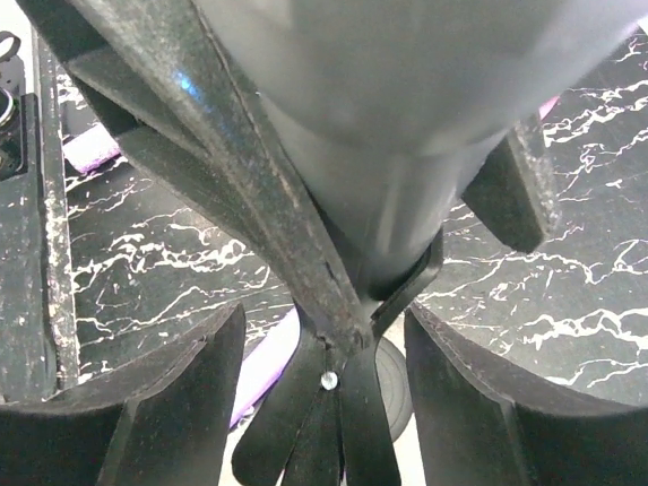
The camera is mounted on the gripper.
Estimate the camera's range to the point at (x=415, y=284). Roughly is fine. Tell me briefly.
10 centimeters, roughly.

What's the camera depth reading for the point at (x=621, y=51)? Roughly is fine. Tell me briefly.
51 centimeters, roughly.

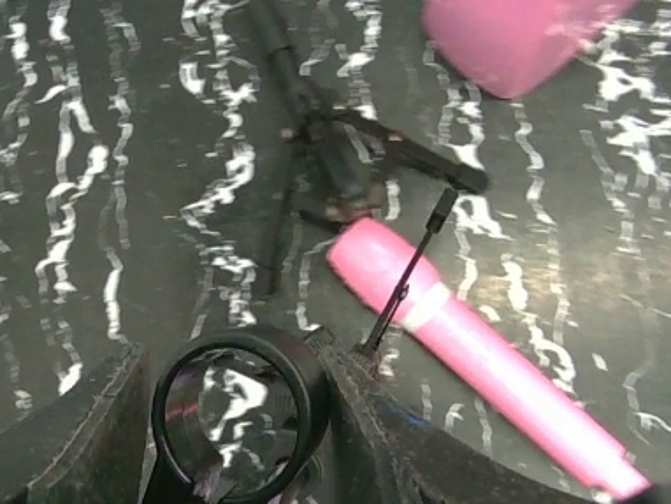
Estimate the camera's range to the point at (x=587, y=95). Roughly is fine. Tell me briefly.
46 centimeters, roughly.

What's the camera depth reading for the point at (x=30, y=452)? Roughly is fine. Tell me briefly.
8 centimeters, roughly.

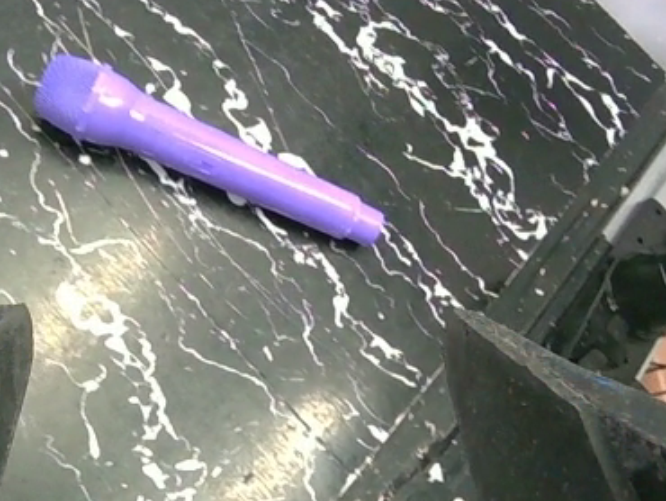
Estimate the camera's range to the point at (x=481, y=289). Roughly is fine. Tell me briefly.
53 centimeters, roughly.

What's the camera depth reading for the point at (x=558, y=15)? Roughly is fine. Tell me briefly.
68 centimeters, roughly.

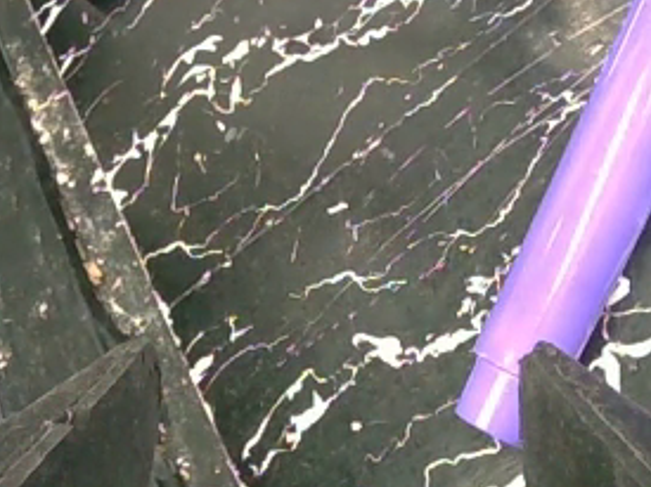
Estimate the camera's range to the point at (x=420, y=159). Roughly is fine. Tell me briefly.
36 centimeters, roughly.

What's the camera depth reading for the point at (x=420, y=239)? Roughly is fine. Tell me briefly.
35 centimeters, roughly.

